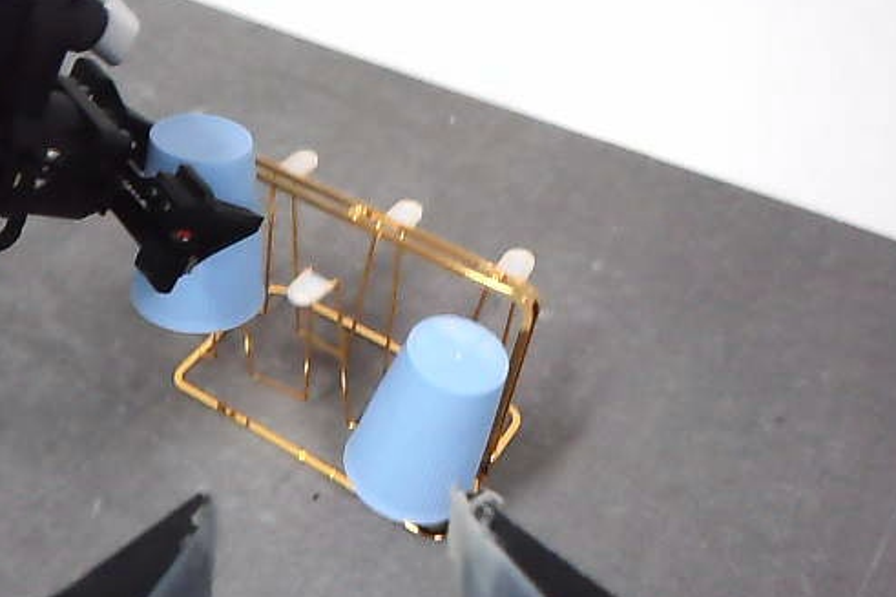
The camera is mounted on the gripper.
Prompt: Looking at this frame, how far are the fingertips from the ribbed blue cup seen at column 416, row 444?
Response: 0.313 m.

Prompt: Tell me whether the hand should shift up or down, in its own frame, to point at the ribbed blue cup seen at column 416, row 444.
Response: Down.

